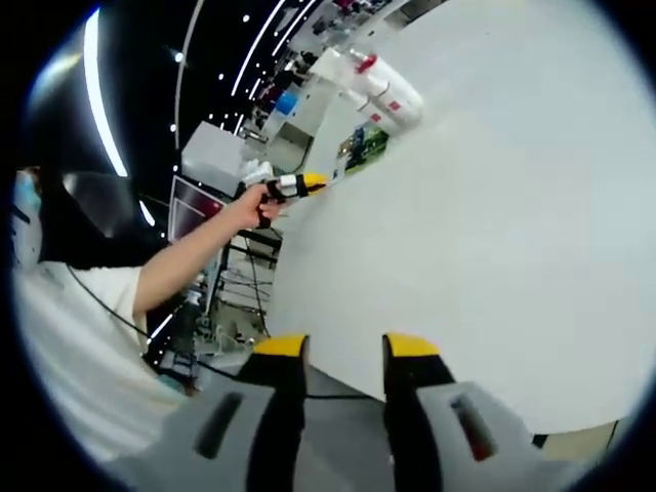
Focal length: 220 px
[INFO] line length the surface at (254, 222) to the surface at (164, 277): 22.2 cm
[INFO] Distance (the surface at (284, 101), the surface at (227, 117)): 264.7 cm
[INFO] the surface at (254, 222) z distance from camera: 42.6 cm
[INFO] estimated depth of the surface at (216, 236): 36.2 cm
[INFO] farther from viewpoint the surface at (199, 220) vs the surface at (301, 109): the surface at (301, 109)
